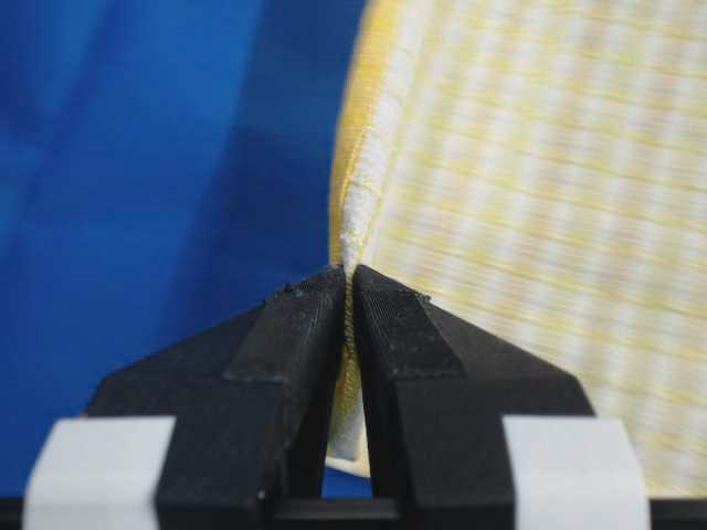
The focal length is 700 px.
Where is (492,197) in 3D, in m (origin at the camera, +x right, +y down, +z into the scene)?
(0.046, -0.020, 0.216)

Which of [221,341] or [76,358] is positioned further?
[76,358]

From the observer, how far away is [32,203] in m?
0.225

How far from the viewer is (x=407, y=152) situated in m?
0.222

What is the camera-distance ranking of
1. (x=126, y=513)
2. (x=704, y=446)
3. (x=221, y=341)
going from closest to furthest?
(x=126, y=513) → (x=221, y=341) → (x=704, y=446)

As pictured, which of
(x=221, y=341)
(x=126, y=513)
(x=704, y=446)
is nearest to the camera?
(x=126, y=513)

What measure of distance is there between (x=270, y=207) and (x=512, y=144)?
7.9 cm

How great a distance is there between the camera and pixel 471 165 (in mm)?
219

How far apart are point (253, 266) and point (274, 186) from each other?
0.090 ft

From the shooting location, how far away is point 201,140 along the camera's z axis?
0.758 ft

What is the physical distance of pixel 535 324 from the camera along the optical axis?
20.4 centimetres

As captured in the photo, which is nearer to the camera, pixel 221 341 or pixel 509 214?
pixel 221 341

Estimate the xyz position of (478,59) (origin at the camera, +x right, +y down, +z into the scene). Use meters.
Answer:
(0.045, -0.066, 0.231)

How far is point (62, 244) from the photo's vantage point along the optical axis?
0.221m

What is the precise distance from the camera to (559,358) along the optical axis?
20.1 centimetres

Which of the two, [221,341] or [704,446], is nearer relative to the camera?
[221,341]

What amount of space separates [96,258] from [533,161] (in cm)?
13.9

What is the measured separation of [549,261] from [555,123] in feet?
0.151

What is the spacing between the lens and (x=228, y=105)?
0.236 meters

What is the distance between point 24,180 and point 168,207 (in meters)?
0.049

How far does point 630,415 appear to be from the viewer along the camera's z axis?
0.195m

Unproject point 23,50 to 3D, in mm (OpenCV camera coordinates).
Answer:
(-109, -73, 241)

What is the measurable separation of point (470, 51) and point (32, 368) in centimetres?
17.0
